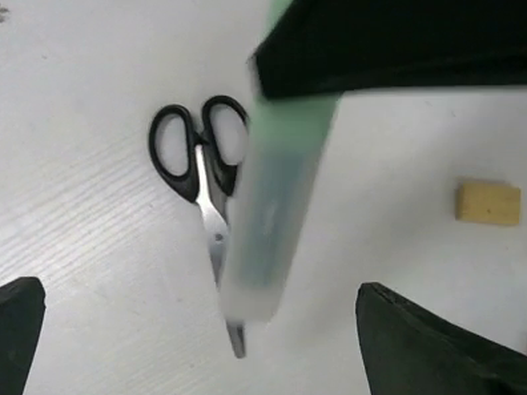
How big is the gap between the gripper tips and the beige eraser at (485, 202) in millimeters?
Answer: 221 millimeters
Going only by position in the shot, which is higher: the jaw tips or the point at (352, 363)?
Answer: the jaw tips
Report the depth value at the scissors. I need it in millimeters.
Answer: 315 millimeters
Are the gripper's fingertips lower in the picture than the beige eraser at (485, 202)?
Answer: yes
